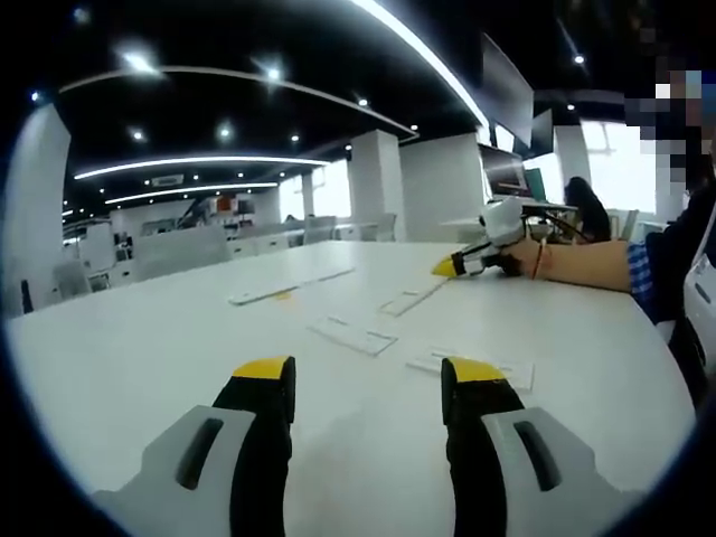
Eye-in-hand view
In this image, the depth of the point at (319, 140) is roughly 4.5 m.
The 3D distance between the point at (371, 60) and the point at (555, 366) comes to 3.3 m.
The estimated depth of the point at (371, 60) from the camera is 2.2 m.
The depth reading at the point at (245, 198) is 5.5 m.
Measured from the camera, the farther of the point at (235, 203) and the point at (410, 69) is the point at (235, 203).
